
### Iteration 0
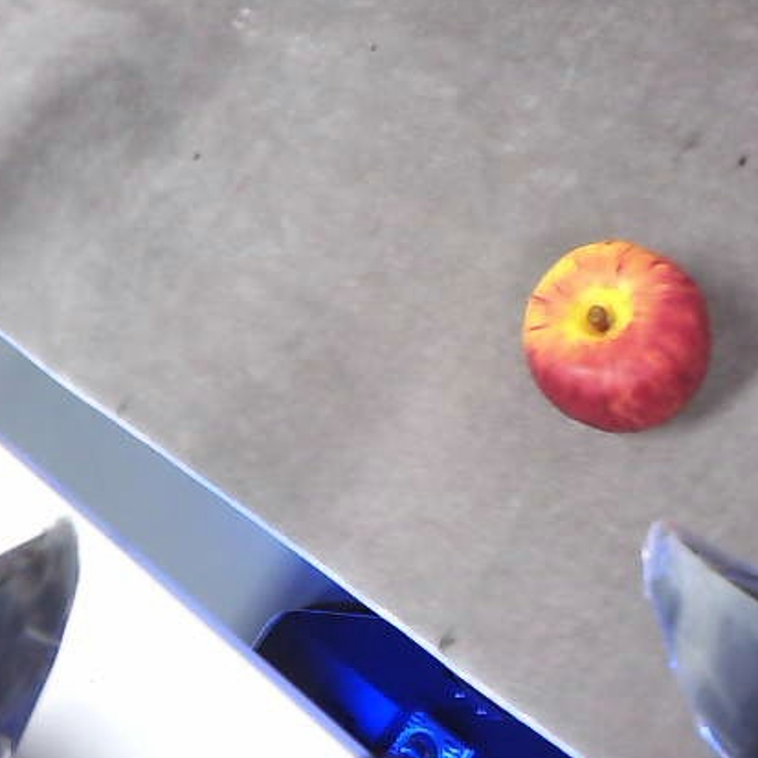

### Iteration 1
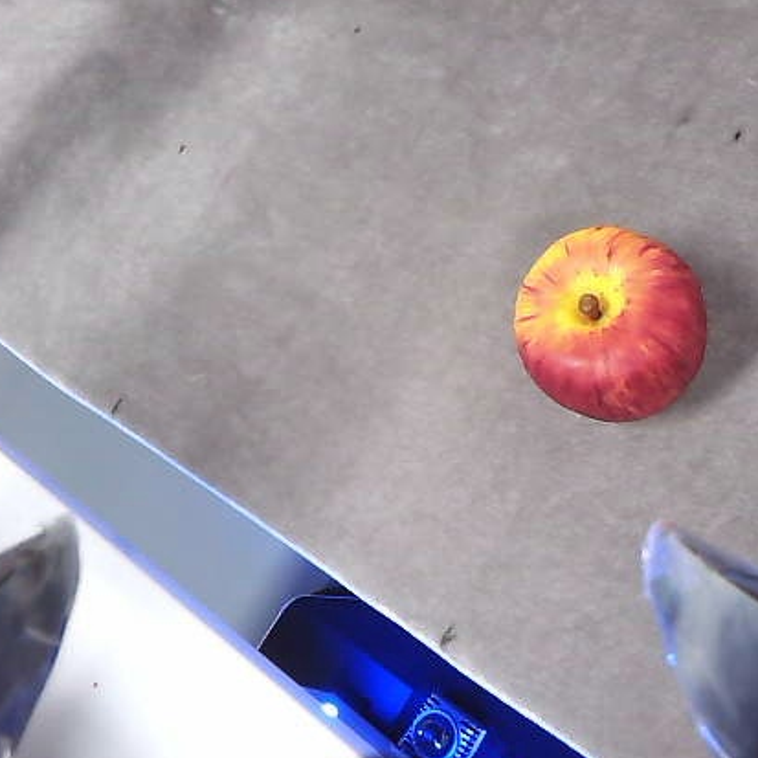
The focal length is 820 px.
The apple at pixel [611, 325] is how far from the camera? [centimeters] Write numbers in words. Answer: Twenty-nine centimetres.
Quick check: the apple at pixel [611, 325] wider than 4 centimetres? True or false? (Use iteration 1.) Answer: True.
